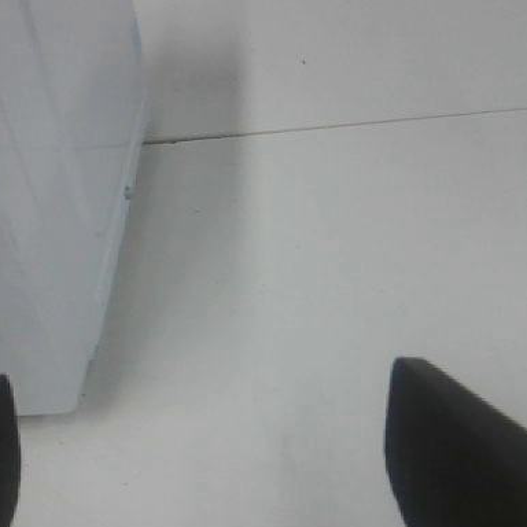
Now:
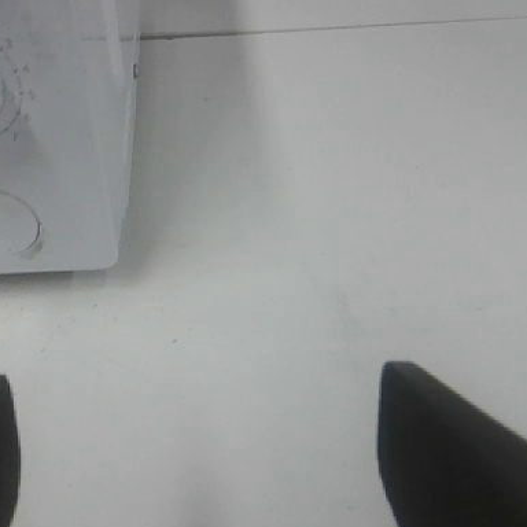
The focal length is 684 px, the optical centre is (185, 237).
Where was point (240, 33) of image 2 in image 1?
[240, 135]
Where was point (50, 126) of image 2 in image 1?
[0, 312]
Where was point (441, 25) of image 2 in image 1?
[439, 119]
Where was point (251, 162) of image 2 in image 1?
[228, 283]
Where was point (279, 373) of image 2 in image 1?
[219, 521]
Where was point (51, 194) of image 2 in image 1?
[11, 359]
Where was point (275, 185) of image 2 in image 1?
[247, 310]
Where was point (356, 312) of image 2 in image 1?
[301, 454]
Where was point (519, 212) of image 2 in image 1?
[482, 340]
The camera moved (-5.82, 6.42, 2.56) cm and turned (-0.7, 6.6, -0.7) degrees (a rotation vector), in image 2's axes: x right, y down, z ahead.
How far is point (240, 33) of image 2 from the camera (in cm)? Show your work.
Match in image 1: (240, 135)
Lens distortion: small
With the camera's turn undone = (240, 135) rotated by (0.7, -6.6, 0.7) degrees = (162, 127)
Disparity in y = 127 - 33 = 94 px
Pixels from centre = 127 - 237 = -110 px
Depth = (focal length * move down - pixels from centre * move ahead) / disparity = (684 * 6.42 - (-110) * 2.56) / 94 = (4391.28 - (-281.6)) / 94 = 4672.88 / 94 = 49.7 cm
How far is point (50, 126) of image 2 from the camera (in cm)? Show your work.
Match in image 1: (0, 312)
Lens distortion: small
With the camera's turn undone = (0, 312) rotated by (0.7, -6.6, 0.7) degrees = (-88, 303)
Disparity in y = 303 - 126 = 177 px
Pixels from centre = 303 - 237 = 66 px
Depth = (focal length * move down - pixels from centre * move ahead) / disparity = (684 * 6.42 - 66 * 2.56) / 177 = (4391.28 - 168.96) / 177 = 4222.32 / 177 = 23.9 cm
